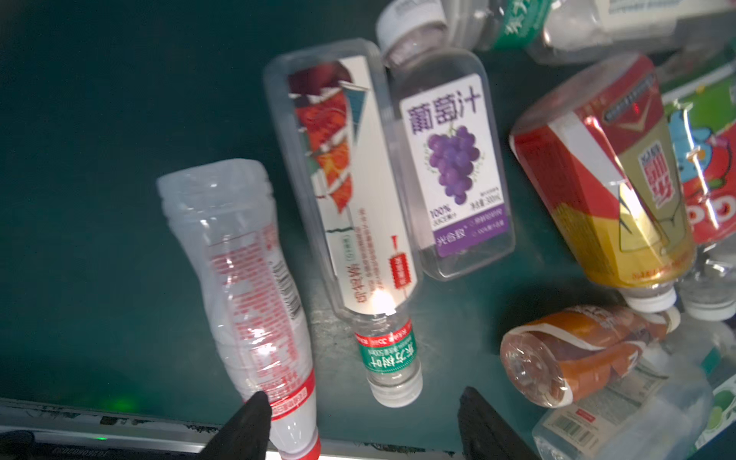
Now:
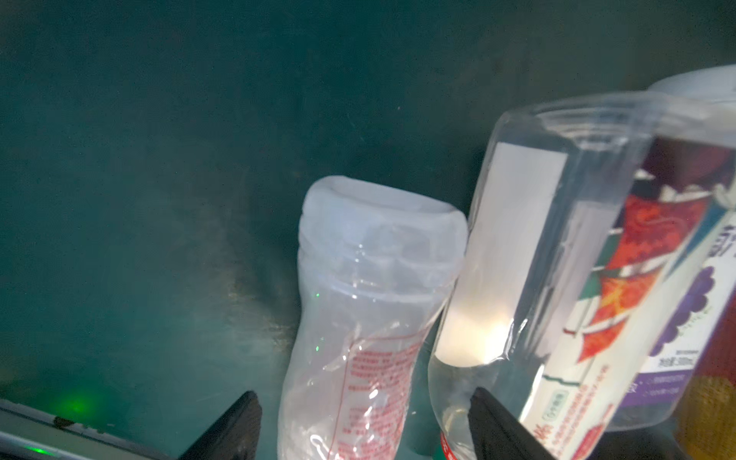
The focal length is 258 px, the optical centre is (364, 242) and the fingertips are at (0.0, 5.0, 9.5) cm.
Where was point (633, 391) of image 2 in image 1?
[463, 235]
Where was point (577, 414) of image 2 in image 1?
[368, 249]
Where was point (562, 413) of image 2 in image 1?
[356, 251]
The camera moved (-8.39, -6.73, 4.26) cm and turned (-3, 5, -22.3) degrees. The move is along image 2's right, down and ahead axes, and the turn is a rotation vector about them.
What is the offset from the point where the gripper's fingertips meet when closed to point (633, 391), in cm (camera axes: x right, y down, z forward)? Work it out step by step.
In image 1: (463, 235)
Lens distortion: small
With the camera's turn undone = (463, 235) rotated by (3, -5, 22.3) degrees = (436, 255)
Shift in x = 436 - 633 = -197 px
Pixels from centre = 436 - 364 = 72 px
Depth = (focal length × move right - pixels from centre × move ahead) / shift = (258 × (-8.39) - 72 × 4.26) / (-197) = (-2164.62 - 306.72) / (-197) = -2471.34 / (-197) = 12.5 cm
Right of the camera ≈ 13.2 cm
Down from the camera ≈ 6.8 cm
From the fingertips = (right, down, depth) - fingertips = (13.2, 6.8, 12.5) - (0.0, 5.0, 9.5) = (13.2, 1.8, 3.0) cm
If I closed now, would that point be between the fingertips? no
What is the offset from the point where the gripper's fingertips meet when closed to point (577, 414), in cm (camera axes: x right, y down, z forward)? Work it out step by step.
In image 1: (368, 249)
Lens distortion: small
With the camera's turn undone = (368, 249) rotated by (3, -5, 22.3) degrees = (346, 232)
Shift in x = 346 - 577 = -231 px
Pixels from centre = 346 - 364 = -18 px
Depth = (focal length × move right - pixels from centre × move ahead) / shift = (258 × (-8.39) - (-18) × 4.26) / (-231) = (-2164.62 - (-76.68)) / (-231) = -2087.94 / (-231) = 9.0 cm
Right of the camera ≈ 7.5 cm
Down from the camera ≈ 5.6 cm
From the fingertips = (right, down, depth) - fingertips = (7.5, 5.6, 9.0) - (0.0, 5.0, 9.5) = (7.5, 0.6, -0.5) cm
If I closed now, would that point be between the fingertips? no
